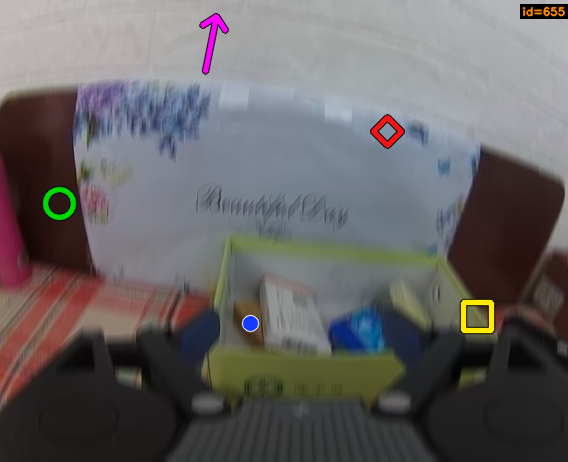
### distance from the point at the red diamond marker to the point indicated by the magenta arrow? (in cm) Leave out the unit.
22.3

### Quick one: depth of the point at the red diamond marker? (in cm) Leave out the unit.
31.8

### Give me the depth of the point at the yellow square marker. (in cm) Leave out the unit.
29.2

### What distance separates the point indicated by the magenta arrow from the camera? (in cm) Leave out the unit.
27.5

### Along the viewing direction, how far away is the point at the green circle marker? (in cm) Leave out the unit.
34.4

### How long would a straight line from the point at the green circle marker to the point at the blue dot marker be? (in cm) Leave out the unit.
29.8

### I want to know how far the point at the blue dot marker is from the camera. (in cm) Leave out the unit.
32.1

